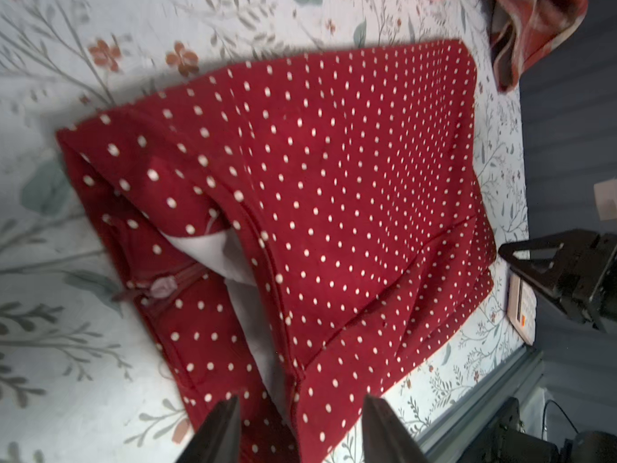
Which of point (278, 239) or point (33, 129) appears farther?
point (278, 239)

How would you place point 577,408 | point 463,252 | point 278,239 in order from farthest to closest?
1. point 577,408
2. point 463,252
3. point 278,239

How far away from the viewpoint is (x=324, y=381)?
0.600ft

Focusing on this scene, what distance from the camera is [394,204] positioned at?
0.270 m

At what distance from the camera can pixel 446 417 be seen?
0.329 meters

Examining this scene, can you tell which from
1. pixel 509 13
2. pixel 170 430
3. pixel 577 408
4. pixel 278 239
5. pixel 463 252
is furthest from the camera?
pixel 577 408

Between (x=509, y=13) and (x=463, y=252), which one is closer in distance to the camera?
(x=463, y=252)

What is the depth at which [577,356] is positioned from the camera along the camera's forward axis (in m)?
0.579

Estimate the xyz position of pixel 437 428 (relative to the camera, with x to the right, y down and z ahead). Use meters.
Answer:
(0.134, 0.193, 0.314)

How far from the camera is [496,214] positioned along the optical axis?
0.471 meters

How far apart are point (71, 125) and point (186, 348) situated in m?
0.101

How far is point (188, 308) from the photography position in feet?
0.450

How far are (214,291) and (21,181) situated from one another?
0.085 meters

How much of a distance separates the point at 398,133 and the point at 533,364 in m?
0.533

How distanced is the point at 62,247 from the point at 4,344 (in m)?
0.037

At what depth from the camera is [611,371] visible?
54.7 centimetres

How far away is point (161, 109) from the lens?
0.129 metres

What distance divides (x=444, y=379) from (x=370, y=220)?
0.205 meters

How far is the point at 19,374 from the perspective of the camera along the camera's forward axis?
104 millimetres

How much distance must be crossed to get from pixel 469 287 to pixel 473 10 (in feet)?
1.239

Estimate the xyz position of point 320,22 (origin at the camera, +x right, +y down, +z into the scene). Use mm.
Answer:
(8, -145, 230)

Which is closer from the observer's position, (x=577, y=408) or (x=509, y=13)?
(x=509, y=13)

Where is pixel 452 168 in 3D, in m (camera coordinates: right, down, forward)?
(0.164, -0.067, 0.355)
